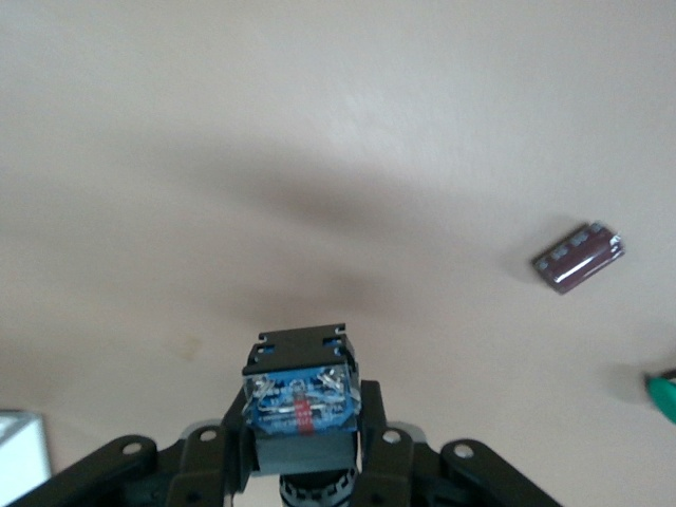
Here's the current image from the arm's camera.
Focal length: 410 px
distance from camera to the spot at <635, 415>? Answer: Around 13.2 in
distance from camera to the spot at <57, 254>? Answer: Around 13.0 in
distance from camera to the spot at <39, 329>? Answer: Around 13.6 in
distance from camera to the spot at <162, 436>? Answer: Around 14.4 in
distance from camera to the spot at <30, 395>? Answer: Around 14.3 in
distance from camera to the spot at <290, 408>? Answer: Around 5.3 in
